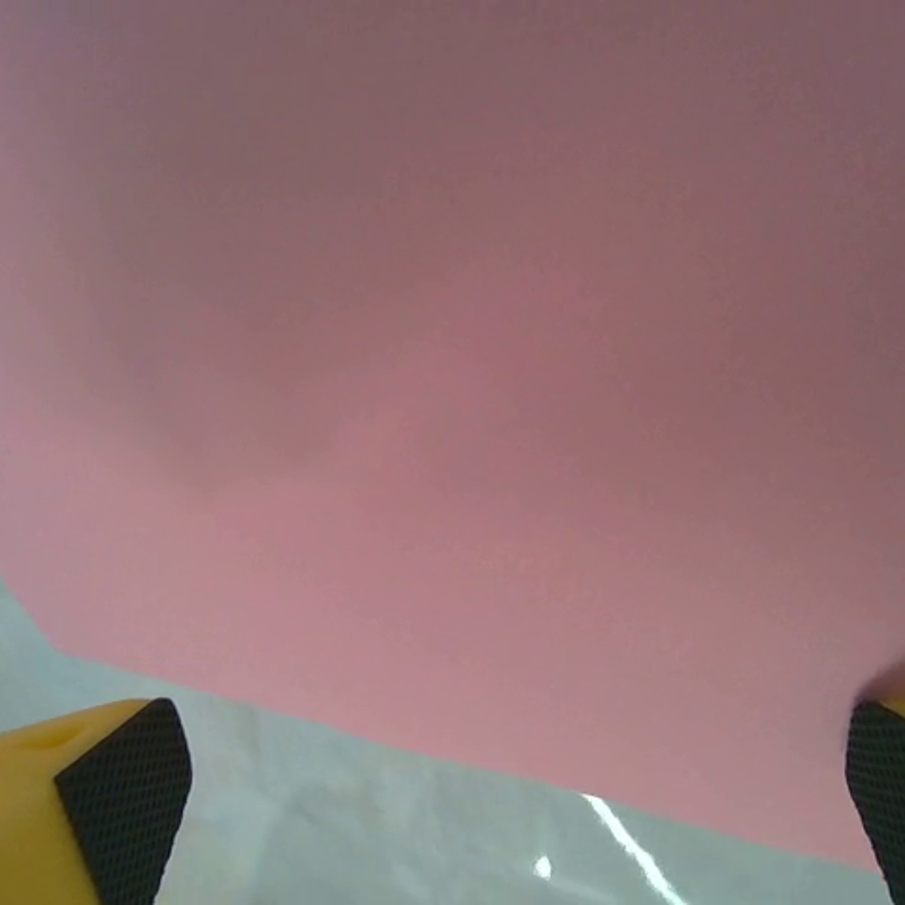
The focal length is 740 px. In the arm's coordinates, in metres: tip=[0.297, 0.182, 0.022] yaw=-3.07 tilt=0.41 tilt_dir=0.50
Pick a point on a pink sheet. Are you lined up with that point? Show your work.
Pink sheet: at (545, 391)
Where the gripper would land: (562, 640)
Gap right in the image ≈ -0.003 m
Gap up in the image ≈ 0.040 m
Image right, in the arm's axes = (cos(yaw), sin(yaw)) = (cos(-3.07), sin(-3.07)) = (-0.997, -0.072)
Image up, in the arm's axes = (-sin(yaw), cos(yaw)) = (0.072, -0.997)
Move = gap right × image right + gap up × image up = -0.003 × (-0.997, -0.072) + 0.040 × (0.072, -0.997) = (0.006, -0.040) m
Goal = tip + move = (0.297, 0.182) + (0.006, -0.040) = (0.303, 0.142) m
Distance to move = √(0.006² + (-0.040)²) = 0.040 m
Lined up (within 0.02 m)? 0.040 ≥ 0.02, so no
